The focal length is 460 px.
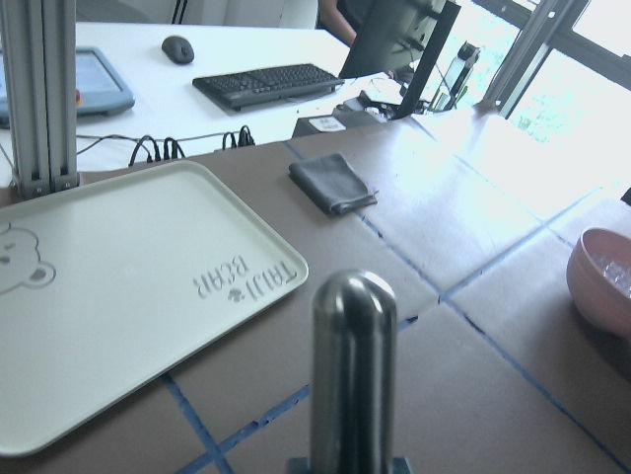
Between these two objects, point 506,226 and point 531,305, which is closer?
point 531,305

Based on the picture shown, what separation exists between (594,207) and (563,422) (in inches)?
27.86

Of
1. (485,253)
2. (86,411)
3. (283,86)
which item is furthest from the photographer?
(283,86)

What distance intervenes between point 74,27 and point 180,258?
10.73 inches

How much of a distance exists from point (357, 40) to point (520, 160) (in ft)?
1.665

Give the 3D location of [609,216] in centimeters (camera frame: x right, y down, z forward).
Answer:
(69.9, -5.4, 108.8)

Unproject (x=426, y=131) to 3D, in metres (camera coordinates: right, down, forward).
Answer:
(0.266, -0.259, 1.105)

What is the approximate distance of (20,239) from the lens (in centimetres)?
50.7

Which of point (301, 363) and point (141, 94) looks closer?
point (301, 363)

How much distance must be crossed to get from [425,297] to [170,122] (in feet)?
2.129

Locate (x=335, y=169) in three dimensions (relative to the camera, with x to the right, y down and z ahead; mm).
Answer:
(35, -125, 814)

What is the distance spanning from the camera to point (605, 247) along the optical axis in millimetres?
803

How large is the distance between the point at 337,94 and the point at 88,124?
2.387 ft

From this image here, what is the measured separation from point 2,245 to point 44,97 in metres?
0.166

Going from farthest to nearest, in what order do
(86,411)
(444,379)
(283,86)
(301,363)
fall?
(283,86)
(444,379)
(301,363)
(86,411)

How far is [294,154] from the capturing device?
2.734ft

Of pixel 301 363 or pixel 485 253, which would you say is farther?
pixel 485 253

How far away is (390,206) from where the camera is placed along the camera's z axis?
80.9 centimetres

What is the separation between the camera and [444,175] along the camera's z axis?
38.01 inches

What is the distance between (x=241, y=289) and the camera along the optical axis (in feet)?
1.826

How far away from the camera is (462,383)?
56.2 cm

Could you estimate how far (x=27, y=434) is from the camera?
370mm

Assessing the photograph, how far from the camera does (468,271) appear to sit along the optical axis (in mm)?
745
